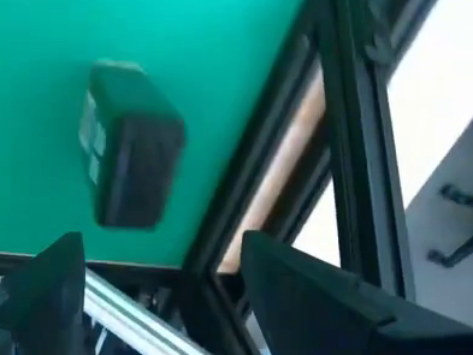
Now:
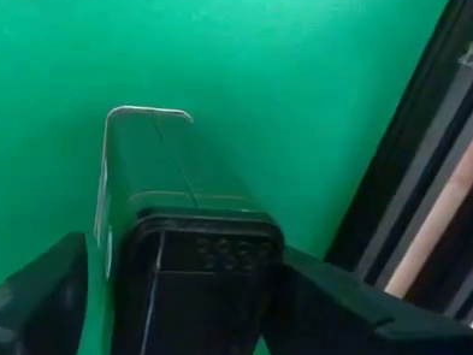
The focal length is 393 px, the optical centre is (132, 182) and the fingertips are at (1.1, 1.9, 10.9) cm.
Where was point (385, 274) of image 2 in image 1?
[258, 179]
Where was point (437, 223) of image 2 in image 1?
[291, 147]
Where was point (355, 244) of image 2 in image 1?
[241, 158]
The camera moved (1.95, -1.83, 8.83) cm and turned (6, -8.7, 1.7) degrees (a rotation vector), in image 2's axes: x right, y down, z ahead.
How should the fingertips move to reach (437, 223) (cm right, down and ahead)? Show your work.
In image 1: (291, 147)
Lens distortion: small
Corrected for the turn = (291, 147) rotated by (-6, 8.7, -1.7) degrees = (364, 181)
Shift in x = 364 - 437 = -73 px
Pixels from centre = 364 - 132 = 232 px
Depth = (focal length · move right - pixels from centre · move ahead) / shift = (393 · 1.95 - 232 · 8.83) / (-73) = (766.35 - 2048.56) / (-73) = -1282.21 / (-73) = 17.6 cm
Right of the camera ≈ 13.9 cm
Down from the camera ≈ 1.9 cm
Offset = (right, down, depth) - fingertips = (13.9, 1.9, 17.6) - (1.1, 1.9, 10.9) = (12.8, 0.0, 6.7) cm
If I closed now, would that point be between the fingertips? no
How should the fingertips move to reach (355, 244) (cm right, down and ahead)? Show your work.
In image 1: (241, 158)
Lens distortion: small
Corrected for the turn = (241, 158) rotated by (-6, 8.7, -1.7) degrees = (308, 195)
Shift in y = 195 - 244 = -49 px
Pixels from centre = 195 - 182 = 13 px
Depth = (focal length · move down - pixels from centre · move ahead) / shift = (393 · (-1.83) - 13 · 8.83) / (-49) = (-719.19 - 114.79) / (-49) = -833.98 / (-49) = 17.0 cm
Right of the camera ≈ 9.8 cm
Down from the camera ≈ 2.7 cm
Offset = (right, down, depth) - fingertips = (9.8, 2.7, 17.0) - (1.1, 1.9, 10.9) = (8.7, 0.8, 6.1) cm
If I closed now, would that point be between the fingertips? no
